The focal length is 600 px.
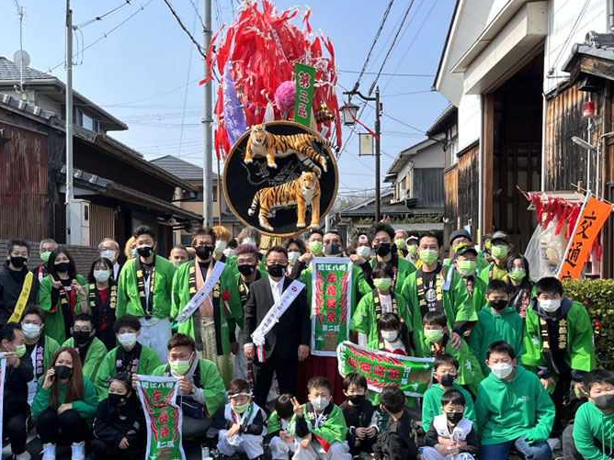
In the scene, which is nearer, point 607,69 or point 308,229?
point 607,69

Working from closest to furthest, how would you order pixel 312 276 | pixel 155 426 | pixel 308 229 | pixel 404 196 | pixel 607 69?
1. pixel 155 426
2. pixel 312 276
3. pixel 607 69
4. pixel 308 229
5. pixel 404 196

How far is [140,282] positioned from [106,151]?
1285cm

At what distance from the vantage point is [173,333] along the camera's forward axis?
6691 mm

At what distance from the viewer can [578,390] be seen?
513cm

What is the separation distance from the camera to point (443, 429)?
4879mm

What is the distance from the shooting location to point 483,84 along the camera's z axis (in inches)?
580

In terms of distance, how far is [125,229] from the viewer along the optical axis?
20.7 meters

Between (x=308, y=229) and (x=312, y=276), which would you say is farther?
(x=308, y=229)

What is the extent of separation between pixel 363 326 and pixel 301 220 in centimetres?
436

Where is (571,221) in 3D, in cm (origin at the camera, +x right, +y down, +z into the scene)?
(402, -12, 916)

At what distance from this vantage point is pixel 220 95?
1175 centimetres

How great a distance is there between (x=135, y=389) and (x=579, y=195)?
7.68 metres

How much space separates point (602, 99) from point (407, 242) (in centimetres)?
391

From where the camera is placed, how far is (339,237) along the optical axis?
23.1ft

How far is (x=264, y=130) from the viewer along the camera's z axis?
33.4ft

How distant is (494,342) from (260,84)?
7.19m

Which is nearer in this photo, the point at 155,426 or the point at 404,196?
the point at 155,426

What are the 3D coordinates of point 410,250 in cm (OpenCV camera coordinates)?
(150, 29, 869)

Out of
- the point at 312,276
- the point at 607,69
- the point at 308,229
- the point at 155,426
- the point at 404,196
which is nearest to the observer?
the point at 155,426

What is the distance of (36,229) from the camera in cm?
1538

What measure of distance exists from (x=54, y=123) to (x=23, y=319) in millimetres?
11047

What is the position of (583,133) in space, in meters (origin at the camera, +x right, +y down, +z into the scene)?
(4.67, -1.63, 10.22)
